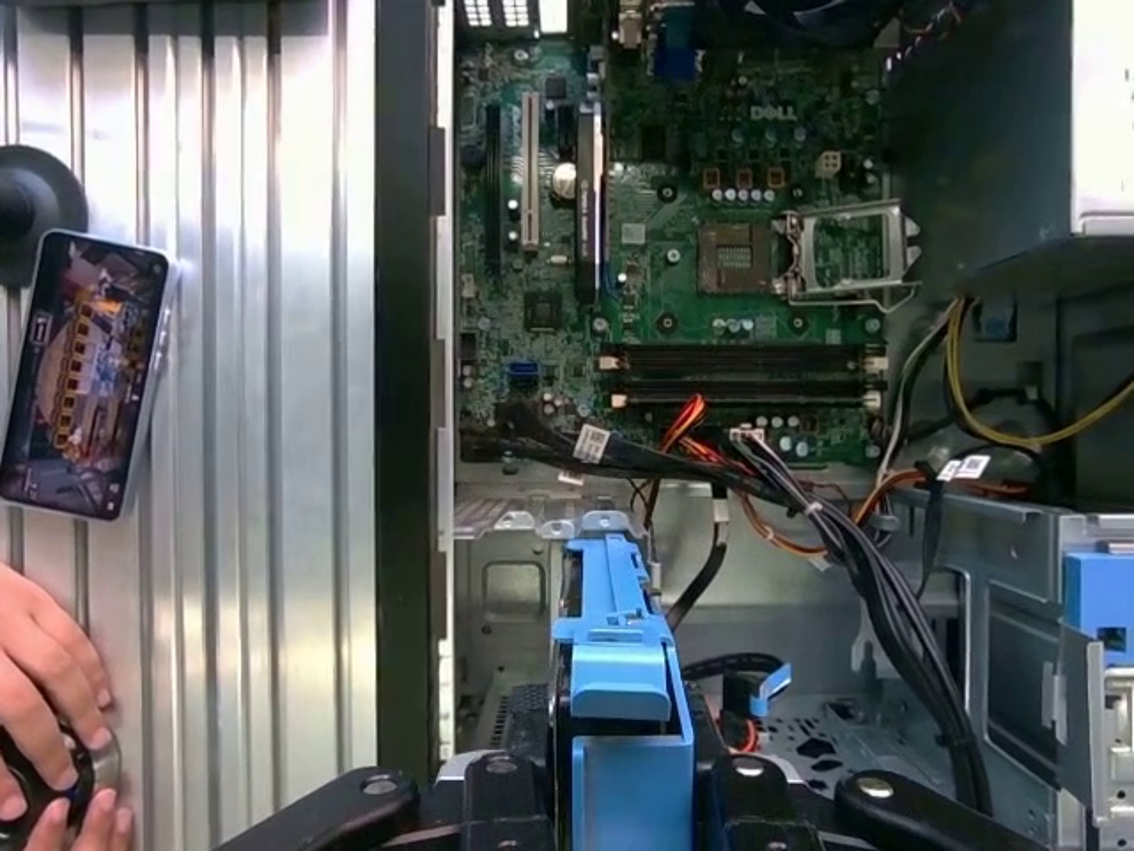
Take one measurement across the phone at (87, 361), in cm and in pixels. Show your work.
Actual size ~ 16.1 cm
Edge pixels: (61, 511), (109, 242)
Size in pixels = sqrt((109 - 61)**2 + (511 - 242)**2) = 273 px
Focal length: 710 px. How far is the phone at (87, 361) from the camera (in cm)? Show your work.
Depth = focal length * actual size / size in pixels = 710 * 16.1 / 273 = 41.9 cm
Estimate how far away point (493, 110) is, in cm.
39.7
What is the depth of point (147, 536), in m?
0.423
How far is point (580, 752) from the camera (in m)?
0.118
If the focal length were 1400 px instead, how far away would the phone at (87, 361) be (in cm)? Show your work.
Depth = focal length * actual size / size in pixels = 1400 * 16.1 / 273 = 82.6 cm
